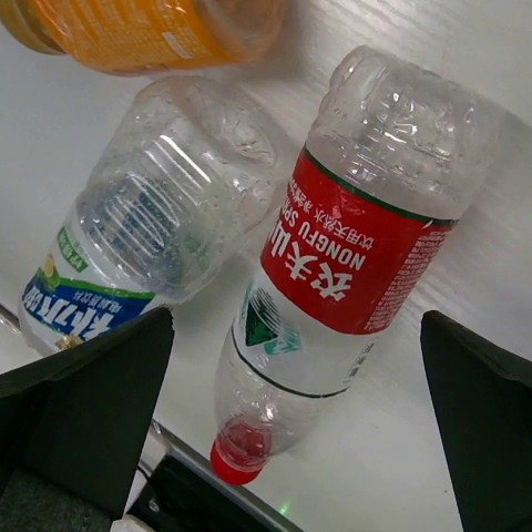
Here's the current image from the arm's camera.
L/R of the red label w.r.t. gripper ... right
the toppled orange bottle sideways correction (inches; count left as positive) ... 2.5
the toppled orange bottle forward offset from the fingertips along the approach axis (inches) ... 2.9
tool tip to the red label along axis (inches) ... 0.6
